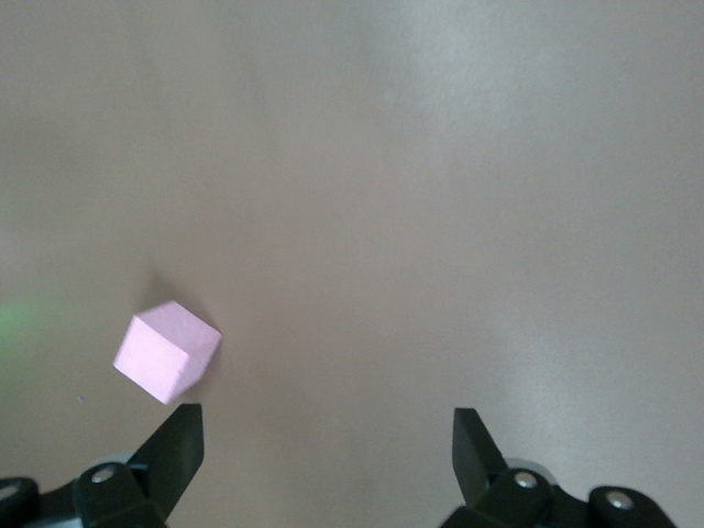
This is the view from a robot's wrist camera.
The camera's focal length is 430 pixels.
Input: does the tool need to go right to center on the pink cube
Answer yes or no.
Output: No
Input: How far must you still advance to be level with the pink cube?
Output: 21.9 centimetres
